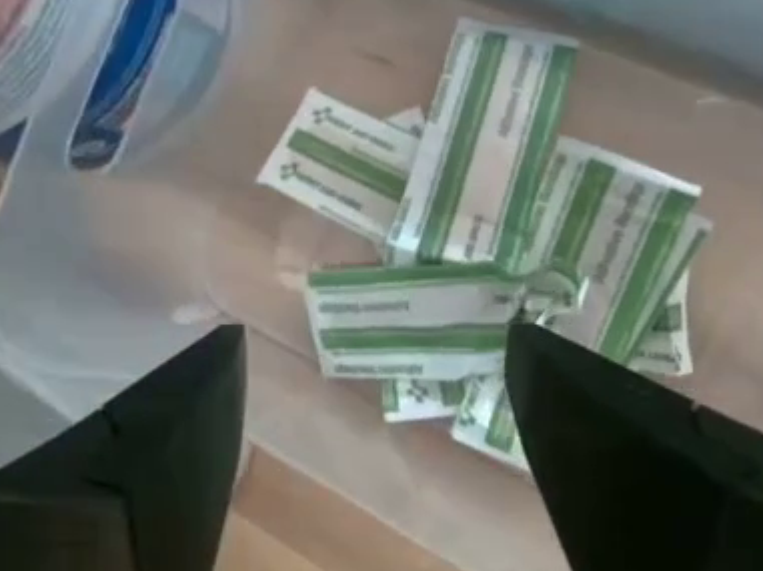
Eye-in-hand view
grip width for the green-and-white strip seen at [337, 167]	1.6 in
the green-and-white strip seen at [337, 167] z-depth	7.8 in
